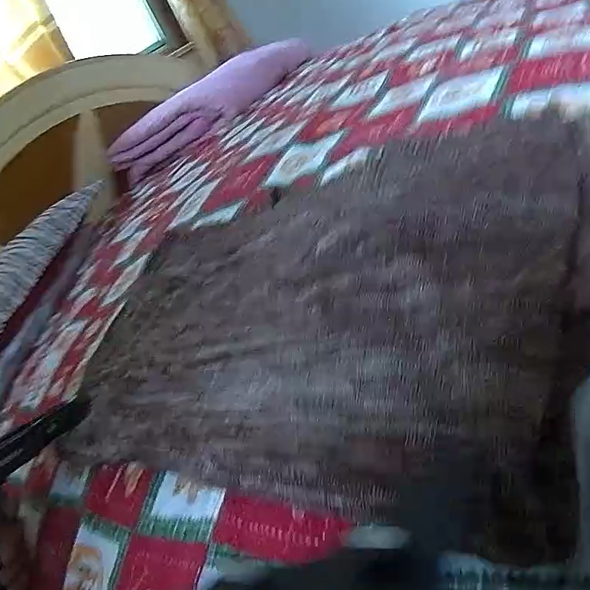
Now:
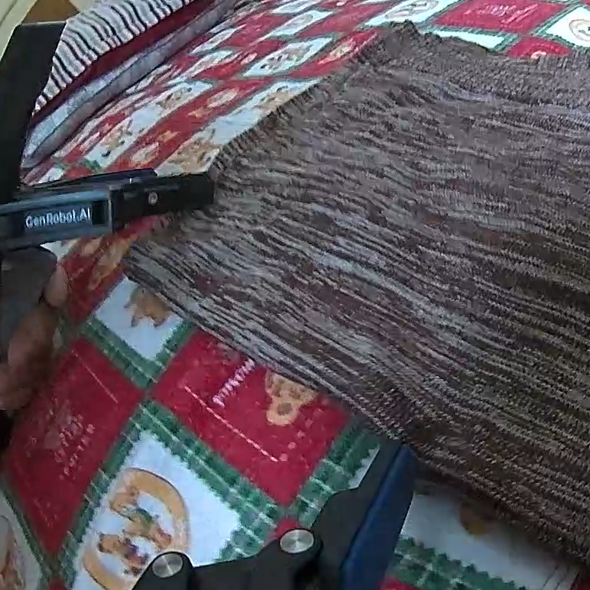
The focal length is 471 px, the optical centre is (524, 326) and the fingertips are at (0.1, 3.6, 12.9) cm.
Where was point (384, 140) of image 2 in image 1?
[160, 319]
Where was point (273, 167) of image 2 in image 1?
[114, 362]
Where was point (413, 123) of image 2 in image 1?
[174, 300]
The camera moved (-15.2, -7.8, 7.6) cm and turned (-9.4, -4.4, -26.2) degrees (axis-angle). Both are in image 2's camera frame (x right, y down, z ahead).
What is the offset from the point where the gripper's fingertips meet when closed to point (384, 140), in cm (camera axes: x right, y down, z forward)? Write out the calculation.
In image 1: (160, 319)
Lens distortion: too large to triangulate
Depth ≈ 22.0 cm
Right of the camera ≈ -7.2 cm
Down from the camera ≈ -9.5 cm
Offset = (right, down, depth) - fingertips = (-7.2, -9.5, 22.0) - (0.1, 3.6, 12.9) = (-7.3, -13.1, 9.1) cm
Between the fingers? no
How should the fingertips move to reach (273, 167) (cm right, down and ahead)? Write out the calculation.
In image 1: (114, 362)
Lens distortion: too large to triangulate
Depth ≈ 21.2 cm
Right of the camera ≈ -13.2 cm
Down from the camera ≈ -8.3 cm
Offset = (right, down, depth) - fingertips = (-13.2, -8.3, 21.2) - (0.1, 3.6, 12.9) = (-13.3, -11.9, 8.3) cm
Between the fingers? no
